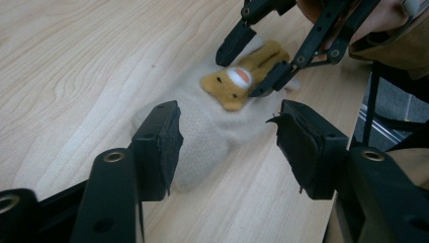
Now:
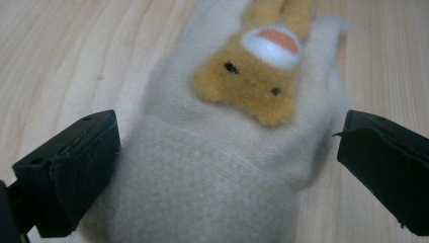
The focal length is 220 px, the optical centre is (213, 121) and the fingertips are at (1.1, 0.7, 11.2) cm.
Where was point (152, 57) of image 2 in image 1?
[185, 64]
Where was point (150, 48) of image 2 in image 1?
[185, 60]
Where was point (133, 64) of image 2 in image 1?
[173, 65]
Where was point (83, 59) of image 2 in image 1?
[147, 54]
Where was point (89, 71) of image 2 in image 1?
[149, 61]
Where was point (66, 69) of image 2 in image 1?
[137, 56]
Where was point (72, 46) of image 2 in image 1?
[144, 44]
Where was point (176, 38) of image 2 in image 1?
[200, 60]
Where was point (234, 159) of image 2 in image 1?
[207, 116]
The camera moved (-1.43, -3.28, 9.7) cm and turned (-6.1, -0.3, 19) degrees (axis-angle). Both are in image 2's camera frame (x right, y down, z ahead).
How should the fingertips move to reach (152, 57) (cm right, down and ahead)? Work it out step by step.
Match in image 1: (185, 64)
Lens distortion: small, but the parallax is too slight for a reliable depth
Depth by eye: about 13.8 cm
Right of the camera = (x - centre x) * depth / focal length = (152 - 213) * 13.8 / 220 = -3.8 cm
Down from the camera = (y - centre y) * depth / focal length = (57 - 121) * 13.8 / 220 = -4.0 cm
Offset = (right, down, depth) - fingertips = (-3.8, -4.0, 13.8) - (1.1, 0.7, 11.2) = (-4.9, -4.7, 2.6) cm
If I closed now, would that point be between the fingertips? no
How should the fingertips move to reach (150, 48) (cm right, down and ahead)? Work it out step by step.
Match in image 1: (185, 60)
Lens distortion: small
With the camera's turn undone = (185, 60) rotated by (6.1, 0.3, -19) degrees = (162, 47)
Disparity in x = 162 - 150 = 12 px
Pixels from centre = 162 - 213 = -51 px
Depth = (focal length * move right - pixels from centre * move ahead) / disparity = (220 * (-1.43) - (-51) * 9.7) / 12 = (-314.6 - (-494.7)) / 12 = 180.1 / 12 = 15.0 cm
Right of the camera = (x - centre x) * depth / focal length = (150 - 213) * 15.0 / 220 = -4.3 cm
Down from the camera = (y - centre y) * depth / focal length = (48 - 121) * 15.0 / 220 = -5.0 cm
Offset = (right, down, depth) - fingertips = (-4.3, -5.0, 15.0) - (1.1, 0.7, 11.2) = (-5.4, -5.7, 3.8) cm
If I closed now, would that point be between the fingertips? no
